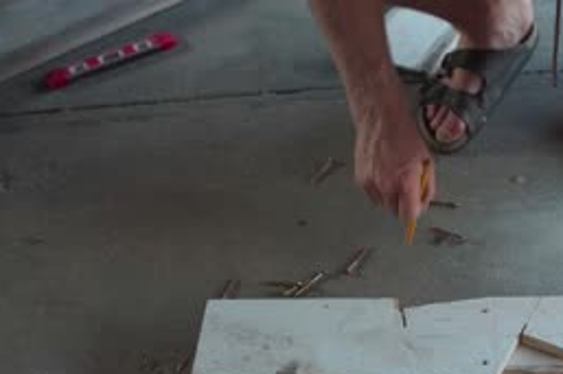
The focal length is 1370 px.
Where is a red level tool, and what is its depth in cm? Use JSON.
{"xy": [108, 60], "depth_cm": 224.1}
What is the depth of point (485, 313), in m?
1.706
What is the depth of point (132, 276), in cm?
189.1
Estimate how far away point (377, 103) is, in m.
1.648
